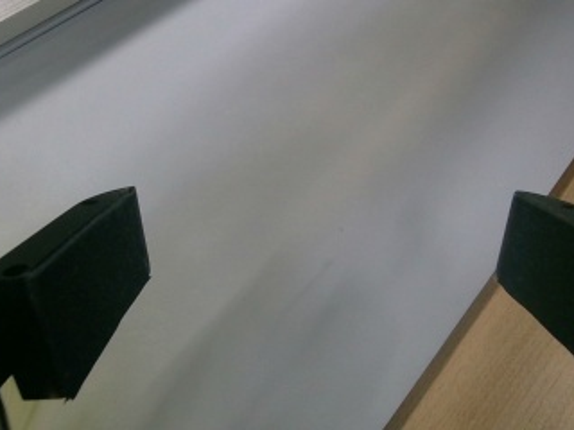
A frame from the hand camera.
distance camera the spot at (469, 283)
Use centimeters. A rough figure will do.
The camera is 13 cm from the spot at (469, 283).
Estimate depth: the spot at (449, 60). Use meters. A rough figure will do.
Somewhere near 0.19 m.
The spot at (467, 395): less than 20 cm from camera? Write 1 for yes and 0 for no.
1
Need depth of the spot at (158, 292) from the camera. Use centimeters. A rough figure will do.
14 cm or so.
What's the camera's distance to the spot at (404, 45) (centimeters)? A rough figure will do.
Maybe 19 cm.
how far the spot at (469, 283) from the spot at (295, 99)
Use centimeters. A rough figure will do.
~11 cm
